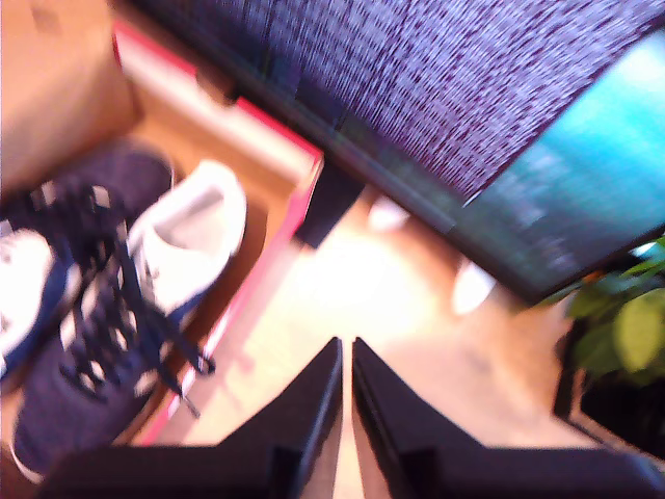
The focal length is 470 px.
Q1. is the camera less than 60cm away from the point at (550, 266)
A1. yes

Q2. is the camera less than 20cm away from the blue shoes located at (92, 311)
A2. no

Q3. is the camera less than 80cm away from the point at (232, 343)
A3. yes

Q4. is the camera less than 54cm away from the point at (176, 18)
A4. yes

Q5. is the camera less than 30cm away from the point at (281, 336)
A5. no

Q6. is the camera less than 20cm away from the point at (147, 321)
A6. no

